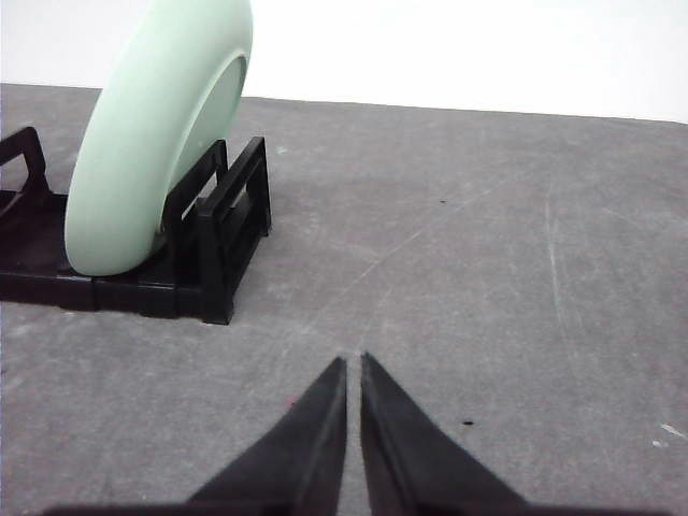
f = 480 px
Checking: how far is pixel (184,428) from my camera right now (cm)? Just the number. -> 23.8
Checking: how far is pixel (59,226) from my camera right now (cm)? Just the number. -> 37.5
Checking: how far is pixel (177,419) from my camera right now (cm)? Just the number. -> 24.1
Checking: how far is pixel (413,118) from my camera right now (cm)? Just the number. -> 63.5
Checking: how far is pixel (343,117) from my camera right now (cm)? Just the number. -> 62.8
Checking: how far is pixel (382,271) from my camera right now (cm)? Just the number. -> 35.2
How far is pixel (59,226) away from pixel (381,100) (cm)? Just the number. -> 45.1
